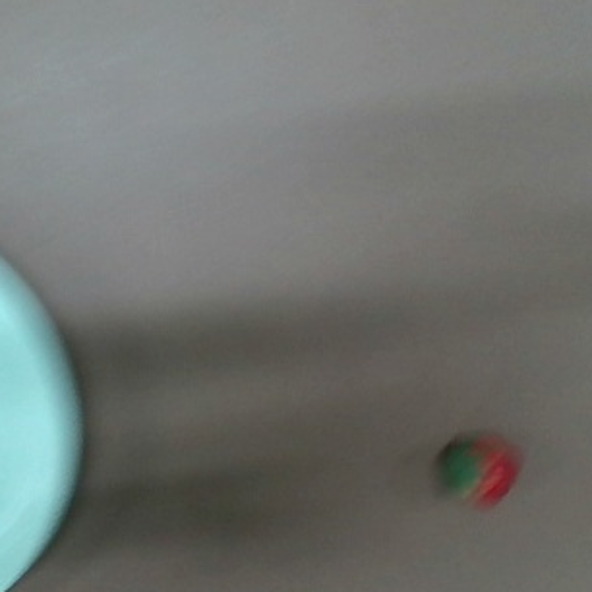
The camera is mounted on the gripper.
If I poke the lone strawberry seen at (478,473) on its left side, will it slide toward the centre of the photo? no
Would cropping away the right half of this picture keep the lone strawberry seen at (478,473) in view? no
